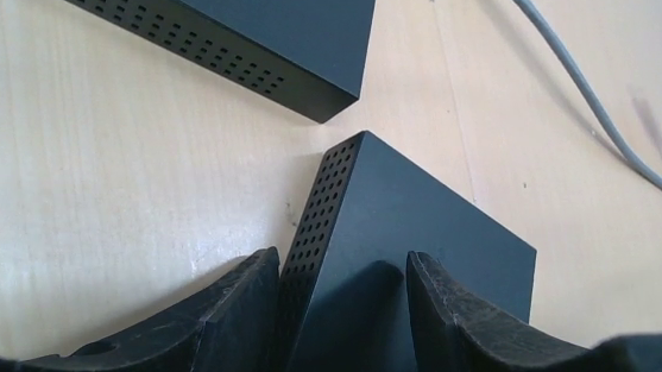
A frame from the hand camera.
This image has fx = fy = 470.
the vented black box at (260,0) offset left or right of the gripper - 24 millimetres to the left
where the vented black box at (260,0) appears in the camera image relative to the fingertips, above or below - above
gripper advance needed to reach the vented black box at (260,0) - 55 millimetres
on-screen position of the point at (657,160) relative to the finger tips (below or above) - above
